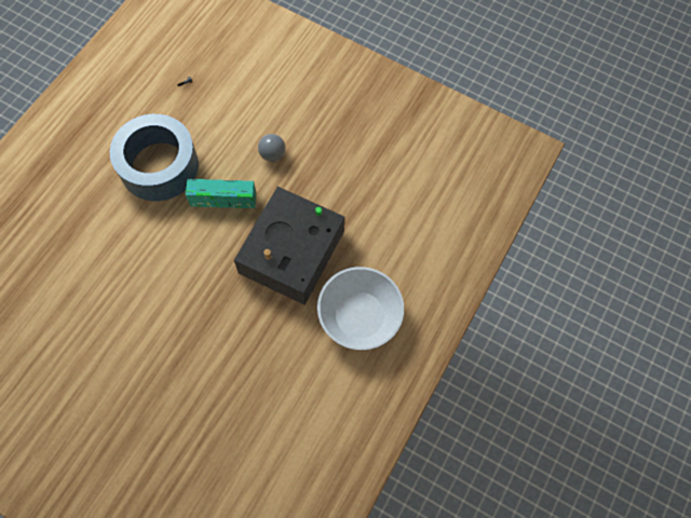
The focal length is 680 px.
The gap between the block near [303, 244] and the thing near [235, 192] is 2.6 centimetres.
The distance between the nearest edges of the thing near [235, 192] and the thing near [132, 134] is 0.8 centimetres.
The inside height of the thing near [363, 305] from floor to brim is 3.3 centimetres.
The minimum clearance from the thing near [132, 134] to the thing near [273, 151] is 8.7 centimetres.
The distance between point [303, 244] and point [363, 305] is 11.4 centimetres.
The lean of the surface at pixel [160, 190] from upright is 0 deg.
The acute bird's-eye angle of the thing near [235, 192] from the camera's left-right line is 1 deg.
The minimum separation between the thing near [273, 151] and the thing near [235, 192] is 4.5 centimetres.
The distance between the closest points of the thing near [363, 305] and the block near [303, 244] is 1.6 centimetres.
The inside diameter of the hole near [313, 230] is 1.4 centimetres.
